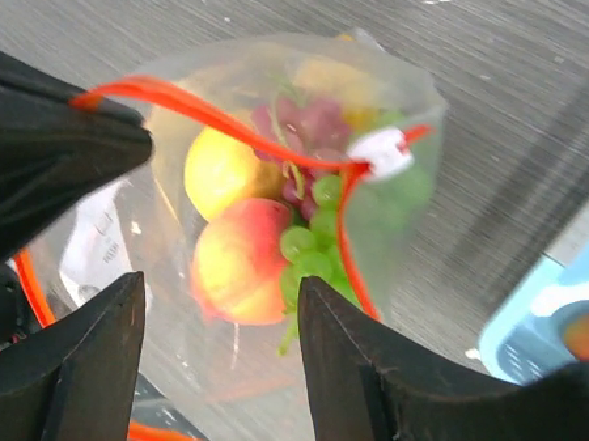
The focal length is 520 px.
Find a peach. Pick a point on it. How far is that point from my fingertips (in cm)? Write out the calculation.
Where the fingertips would meet: pixel (219, 286), depth ≈ 14.9 cm
Peach: pixel (238, 264), depth ≈ 28.0 cm
Forward = object depth − fingertip depth = 28.0 − 14.9 = 13.1 cm
Right of the fingertips ≈ 0.8 cm
Down from the fingertips ≈ 0.4 cm
Total distance = √(forward² + right² + down²) = √(13.1² + 0.8² + 0.4²) = 13.1 cm
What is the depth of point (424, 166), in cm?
34.7
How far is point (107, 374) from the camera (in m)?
0.105
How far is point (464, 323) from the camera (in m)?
0.346
